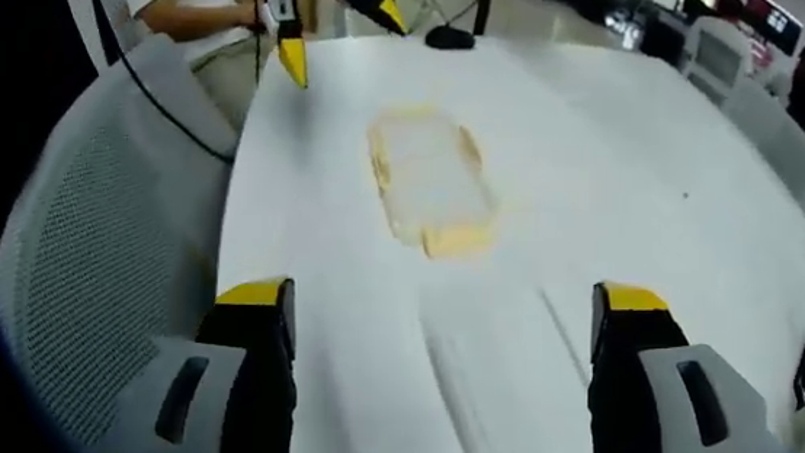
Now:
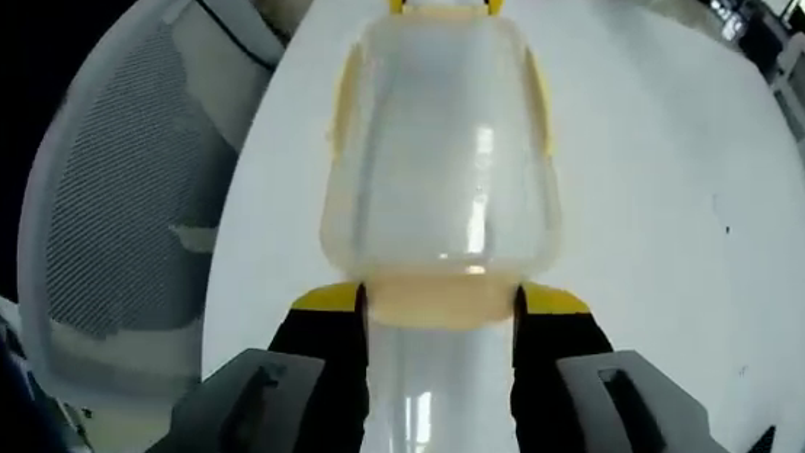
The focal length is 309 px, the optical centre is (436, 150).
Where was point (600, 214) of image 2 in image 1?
[575, 220]
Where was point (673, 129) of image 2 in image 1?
[609, 134]
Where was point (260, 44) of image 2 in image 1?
[215, 136]
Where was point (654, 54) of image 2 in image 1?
[572, 77]
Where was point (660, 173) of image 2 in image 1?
[611, 172]
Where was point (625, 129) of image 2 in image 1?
[569, 146]
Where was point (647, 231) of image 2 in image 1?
[620, 221]
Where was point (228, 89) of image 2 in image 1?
[190, 184]
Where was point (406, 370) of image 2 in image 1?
[462, 414]
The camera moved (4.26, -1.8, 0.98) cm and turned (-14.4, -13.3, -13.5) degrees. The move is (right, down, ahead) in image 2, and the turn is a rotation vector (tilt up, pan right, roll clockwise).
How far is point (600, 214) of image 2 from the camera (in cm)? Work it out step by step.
In image 1: (575, 220)
Lens distortion: too large to triangulate
Estimated depth ≈ 26.3 cm
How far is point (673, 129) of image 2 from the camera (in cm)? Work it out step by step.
In image 1: (609, 134)
Lens distortion: too large to triangulate
Estimated depth ≈ 33.2 cm
